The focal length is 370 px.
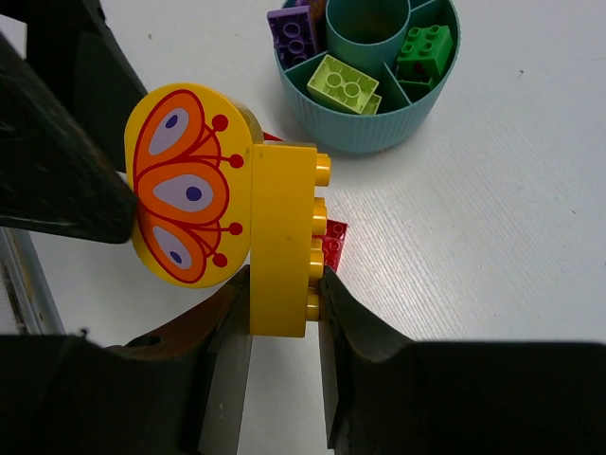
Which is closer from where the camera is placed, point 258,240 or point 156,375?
point 156,375

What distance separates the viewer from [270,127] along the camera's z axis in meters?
0.389

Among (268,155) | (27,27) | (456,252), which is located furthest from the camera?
(456,252)

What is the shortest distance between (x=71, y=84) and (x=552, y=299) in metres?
0.390

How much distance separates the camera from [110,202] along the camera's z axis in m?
0.100

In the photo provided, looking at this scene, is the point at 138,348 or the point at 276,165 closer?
the point at 138,348

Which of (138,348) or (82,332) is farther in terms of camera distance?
(82,332)

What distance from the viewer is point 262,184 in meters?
0.113

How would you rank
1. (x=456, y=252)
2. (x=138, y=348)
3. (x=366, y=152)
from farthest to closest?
(x=366, y=152), (x=456, y=252), (x=138, y=348)

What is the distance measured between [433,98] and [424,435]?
0.999 feet

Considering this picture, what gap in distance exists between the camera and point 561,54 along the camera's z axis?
381 mm

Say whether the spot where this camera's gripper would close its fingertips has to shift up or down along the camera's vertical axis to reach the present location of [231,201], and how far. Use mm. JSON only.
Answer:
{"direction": "up", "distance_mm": 26}

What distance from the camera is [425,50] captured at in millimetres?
276

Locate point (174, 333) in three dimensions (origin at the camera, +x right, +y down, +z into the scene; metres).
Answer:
(-0.028, 0.022, 0.081)

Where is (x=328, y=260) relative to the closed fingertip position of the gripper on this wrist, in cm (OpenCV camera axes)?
(2.9, 0.8, 18.5)

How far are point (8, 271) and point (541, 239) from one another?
527mm

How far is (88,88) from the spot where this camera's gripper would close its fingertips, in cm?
11.7

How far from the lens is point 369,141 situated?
32.4 centimetres

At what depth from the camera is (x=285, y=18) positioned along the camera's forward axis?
0.279 metres

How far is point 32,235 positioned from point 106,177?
0.368 m

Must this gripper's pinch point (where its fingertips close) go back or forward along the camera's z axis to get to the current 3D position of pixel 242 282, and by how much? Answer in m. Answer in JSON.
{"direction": "back", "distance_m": 0.027}

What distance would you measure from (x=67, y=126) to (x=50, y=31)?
93 millimetres

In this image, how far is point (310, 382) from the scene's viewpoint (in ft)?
1.095

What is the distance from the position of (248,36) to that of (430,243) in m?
0.300

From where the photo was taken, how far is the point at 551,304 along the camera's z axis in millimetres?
332

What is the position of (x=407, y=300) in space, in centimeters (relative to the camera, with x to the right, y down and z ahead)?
(9.6, 6.2, 34.2)

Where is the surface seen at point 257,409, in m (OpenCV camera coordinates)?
(-0.042, 0.159, 0.332)
